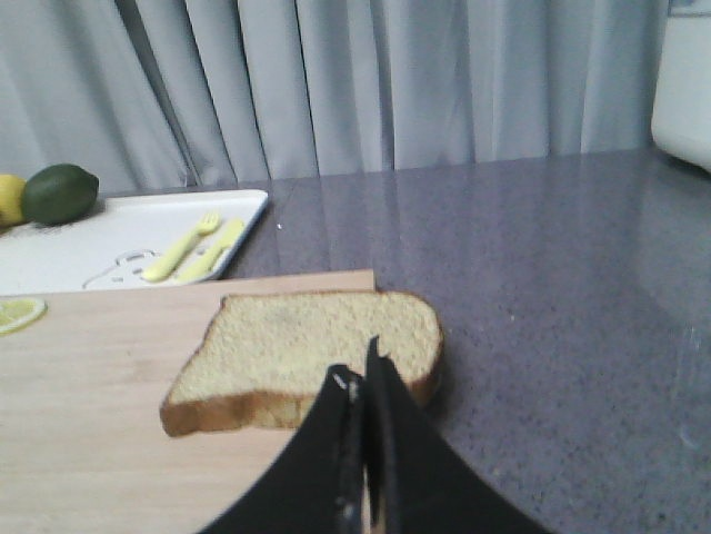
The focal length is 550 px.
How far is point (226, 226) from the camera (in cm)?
60.0
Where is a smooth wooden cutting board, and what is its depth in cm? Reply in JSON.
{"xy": [90, 462], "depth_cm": 26.2}
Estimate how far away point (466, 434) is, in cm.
27.7
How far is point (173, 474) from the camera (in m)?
0.251
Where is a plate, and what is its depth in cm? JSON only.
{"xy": [102, 250], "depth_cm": 56.9}
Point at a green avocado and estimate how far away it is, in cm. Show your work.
Position in the image: (60, 194)
Edge pixels: (59, 164), (59, 224)
Size in the image = 224 − 164 = 60 px
True size ≈ 7.1 cm
Depth = focal length × true size ÷ size in the image = 550 × 7.1 ÷ 60 = 65.1 cm
